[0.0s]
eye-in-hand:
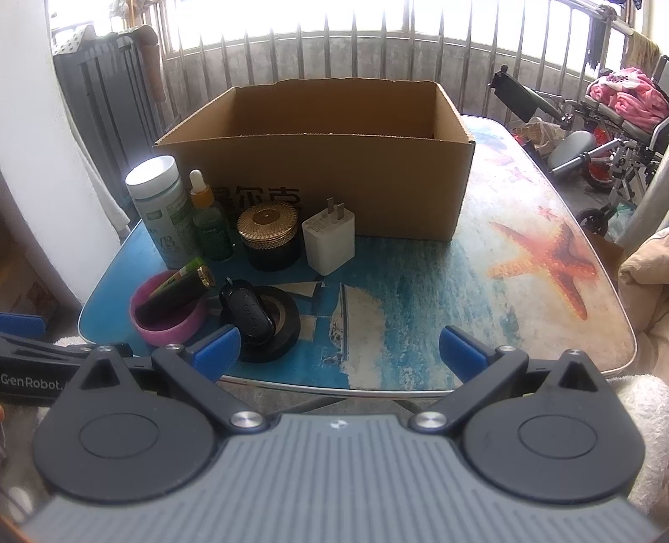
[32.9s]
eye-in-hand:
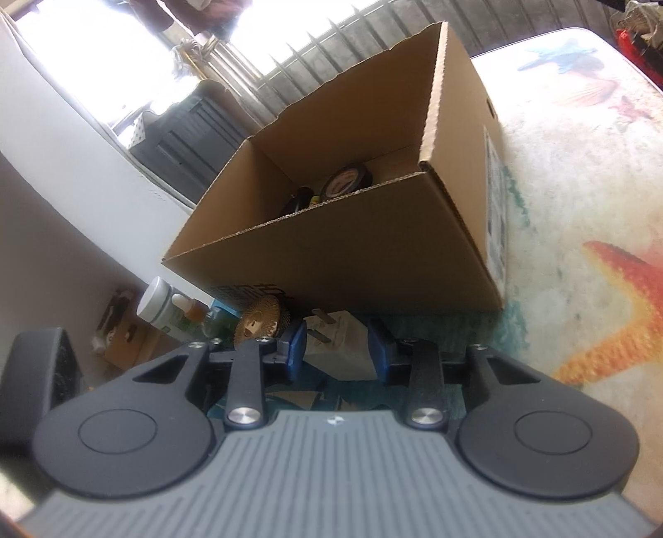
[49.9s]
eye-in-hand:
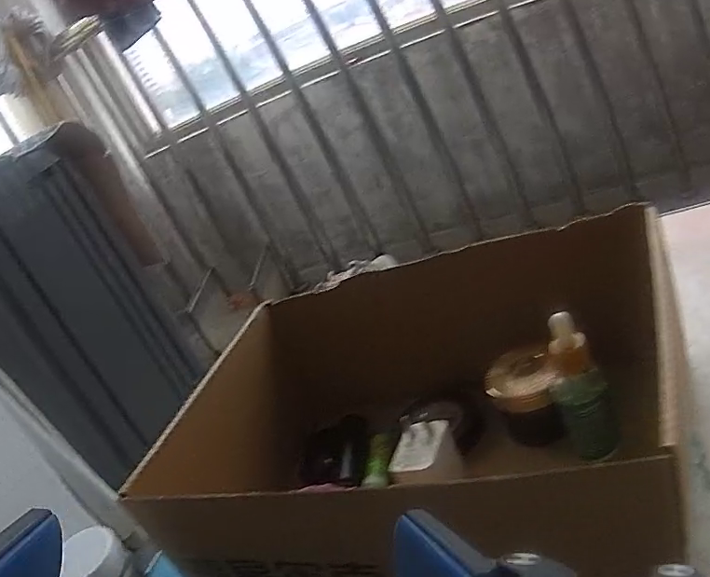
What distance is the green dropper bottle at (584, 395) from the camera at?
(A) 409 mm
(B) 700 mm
A
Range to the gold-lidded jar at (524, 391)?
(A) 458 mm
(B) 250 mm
A
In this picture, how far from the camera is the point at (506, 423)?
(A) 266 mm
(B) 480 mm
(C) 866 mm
B
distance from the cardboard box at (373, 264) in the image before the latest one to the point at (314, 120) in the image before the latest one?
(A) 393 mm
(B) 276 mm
B
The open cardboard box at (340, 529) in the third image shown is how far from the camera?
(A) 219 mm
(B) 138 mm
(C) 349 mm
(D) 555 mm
C
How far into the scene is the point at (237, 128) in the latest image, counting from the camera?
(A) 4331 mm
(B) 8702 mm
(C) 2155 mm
C
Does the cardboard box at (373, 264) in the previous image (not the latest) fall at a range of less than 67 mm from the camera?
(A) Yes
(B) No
B
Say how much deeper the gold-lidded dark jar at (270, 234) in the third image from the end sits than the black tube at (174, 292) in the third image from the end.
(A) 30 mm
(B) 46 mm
B
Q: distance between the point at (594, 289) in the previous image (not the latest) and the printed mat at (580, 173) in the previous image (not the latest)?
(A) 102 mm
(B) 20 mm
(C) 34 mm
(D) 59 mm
A
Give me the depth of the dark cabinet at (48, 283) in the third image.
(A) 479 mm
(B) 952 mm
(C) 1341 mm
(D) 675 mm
C
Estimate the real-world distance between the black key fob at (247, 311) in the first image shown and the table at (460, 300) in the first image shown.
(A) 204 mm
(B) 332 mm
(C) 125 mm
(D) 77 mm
A
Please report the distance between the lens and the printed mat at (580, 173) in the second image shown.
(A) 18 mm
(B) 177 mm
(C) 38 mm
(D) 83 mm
B
